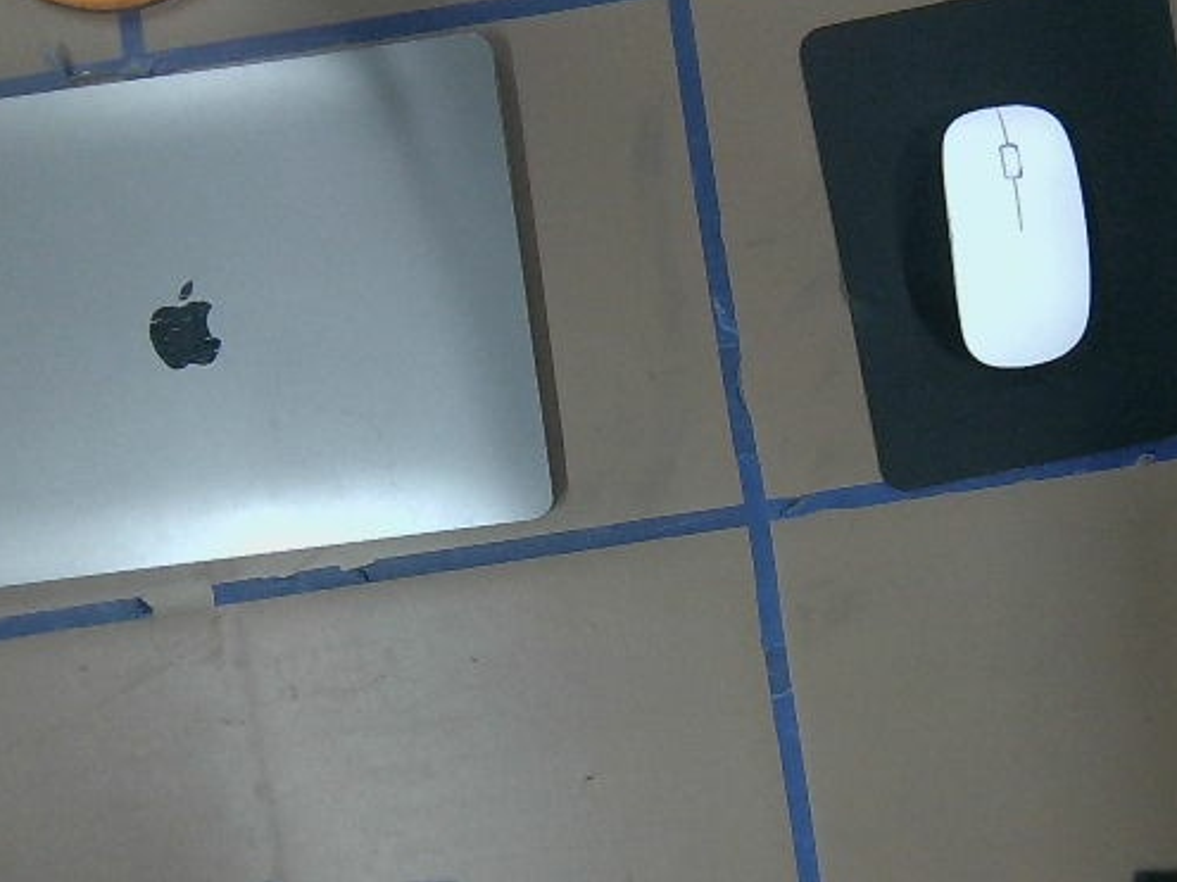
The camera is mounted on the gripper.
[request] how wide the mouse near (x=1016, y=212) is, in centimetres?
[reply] 6cm.
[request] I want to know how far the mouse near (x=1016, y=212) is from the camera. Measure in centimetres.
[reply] 47cm.
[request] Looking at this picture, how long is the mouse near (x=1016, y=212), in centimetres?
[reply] 11cm.
